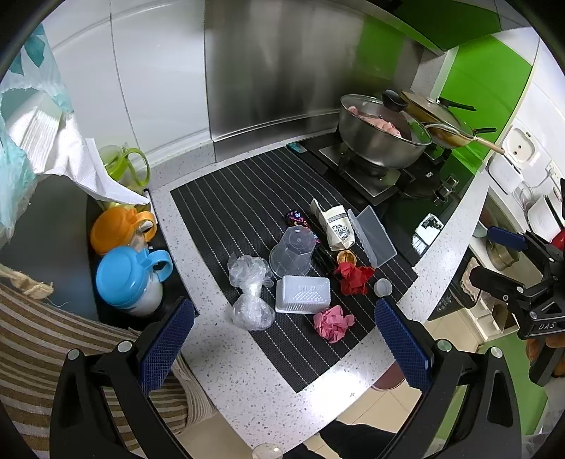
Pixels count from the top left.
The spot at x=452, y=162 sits 652mm from the camera.
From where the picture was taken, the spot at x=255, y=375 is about 254mm away.
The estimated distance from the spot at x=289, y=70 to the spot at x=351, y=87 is 255mm.
